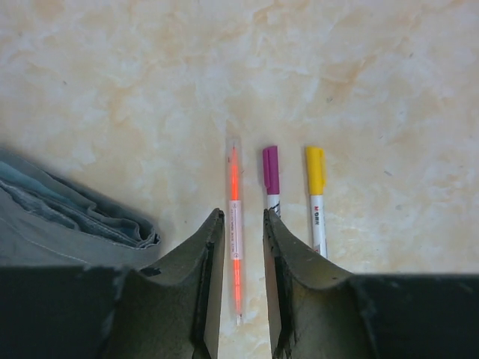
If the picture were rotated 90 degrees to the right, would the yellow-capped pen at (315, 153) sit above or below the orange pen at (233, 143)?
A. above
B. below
B
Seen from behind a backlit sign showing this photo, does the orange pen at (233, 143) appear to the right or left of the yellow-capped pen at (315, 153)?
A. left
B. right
B
